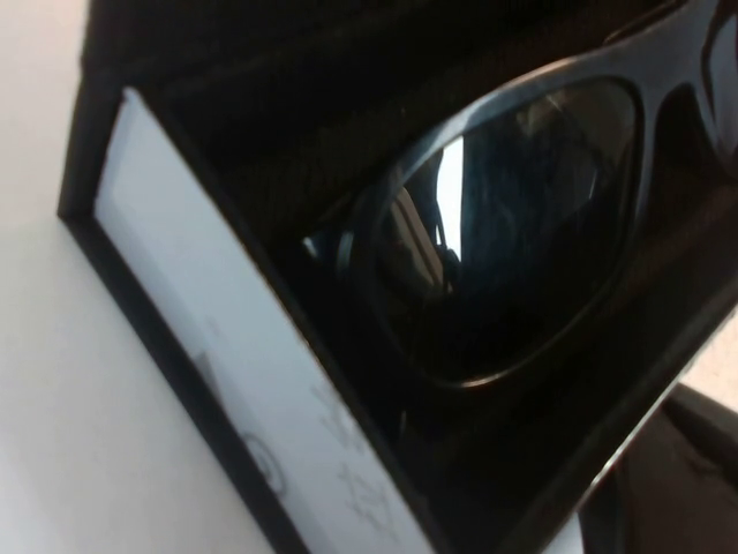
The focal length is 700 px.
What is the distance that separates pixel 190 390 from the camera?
9.9cm

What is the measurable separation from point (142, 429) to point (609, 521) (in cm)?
6.1

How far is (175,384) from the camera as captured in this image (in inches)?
3.89

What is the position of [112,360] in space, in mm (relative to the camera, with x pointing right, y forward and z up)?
(-35, 96, -9)

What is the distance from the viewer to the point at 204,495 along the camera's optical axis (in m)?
0.096

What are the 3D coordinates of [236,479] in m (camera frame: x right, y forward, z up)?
(-0.018, 0.099, -0.026)

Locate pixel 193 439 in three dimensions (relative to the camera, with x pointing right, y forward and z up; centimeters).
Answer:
(-2.4, 9.8, -2.1)

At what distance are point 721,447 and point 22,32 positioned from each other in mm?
110

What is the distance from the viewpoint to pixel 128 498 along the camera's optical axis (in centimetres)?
9.2

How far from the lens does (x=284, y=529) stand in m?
0.099

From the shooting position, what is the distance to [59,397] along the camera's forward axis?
9.2 centimetres

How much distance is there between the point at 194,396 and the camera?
0.099 metres

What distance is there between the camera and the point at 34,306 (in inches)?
3.69

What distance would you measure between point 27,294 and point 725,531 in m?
0.086

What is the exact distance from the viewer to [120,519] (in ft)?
0.298
